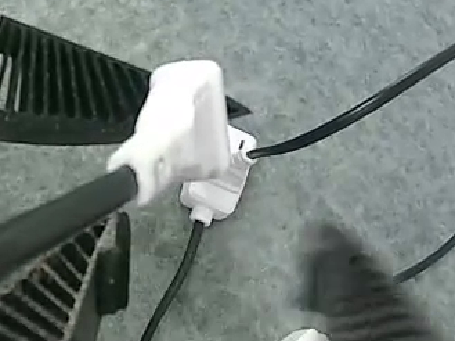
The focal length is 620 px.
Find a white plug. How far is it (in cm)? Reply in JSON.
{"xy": [179, 125], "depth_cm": 11.6}
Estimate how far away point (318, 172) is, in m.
0.387
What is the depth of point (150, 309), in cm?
31.5
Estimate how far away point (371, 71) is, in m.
0.440
